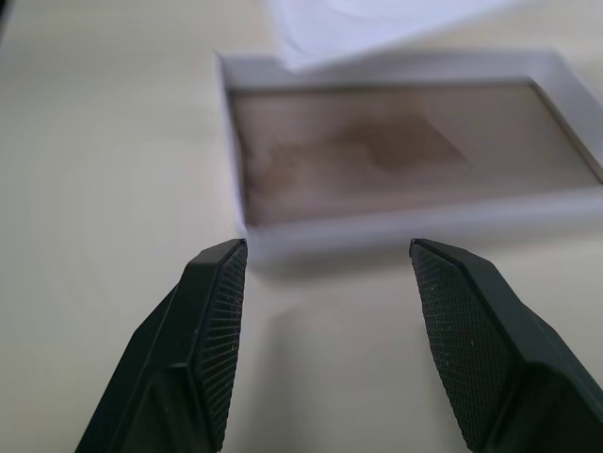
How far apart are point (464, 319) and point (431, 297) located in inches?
0.74

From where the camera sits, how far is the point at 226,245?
8.9cm

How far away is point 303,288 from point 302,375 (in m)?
0.030

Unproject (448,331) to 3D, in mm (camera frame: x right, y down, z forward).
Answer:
(32, 22, 78)

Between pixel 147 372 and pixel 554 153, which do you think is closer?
pixel 147 372

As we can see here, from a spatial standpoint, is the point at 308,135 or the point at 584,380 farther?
the point at 308,135

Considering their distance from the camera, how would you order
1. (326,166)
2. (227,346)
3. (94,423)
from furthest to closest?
1. (326,166)
2. (227,346)
3. (94,423)

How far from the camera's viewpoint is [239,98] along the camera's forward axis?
0.602ft

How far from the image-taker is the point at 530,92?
21.7 centimetres

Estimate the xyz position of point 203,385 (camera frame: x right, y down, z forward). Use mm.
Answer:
(-15, 26, 61)

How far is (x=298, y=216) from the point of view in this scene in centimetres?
15.2

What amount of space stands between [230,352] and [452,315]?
4.6 centimetres

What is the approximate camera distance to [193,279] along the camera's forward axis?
2.78 inches

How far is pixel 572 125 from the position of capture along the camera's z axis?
20.5 centimetres

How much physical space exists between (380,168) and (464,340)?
0.114 meters

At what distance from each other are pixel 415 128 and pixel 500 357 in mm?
150

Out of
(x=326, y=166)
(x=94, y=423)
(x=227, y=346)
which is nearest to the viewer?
(x=94, y=423)

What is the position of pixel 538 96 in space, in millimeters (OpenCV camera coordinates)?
(142, -76, 216)

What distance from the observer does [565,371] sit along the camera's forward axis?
5.6 cm

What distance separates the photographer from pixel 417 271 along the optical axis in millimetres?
100

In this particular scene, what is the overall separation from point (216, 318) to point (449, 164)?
0.150 meters

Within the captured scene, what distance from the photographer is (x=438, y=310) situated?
0.084m

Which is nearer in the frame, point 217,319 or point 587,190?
point 217,319
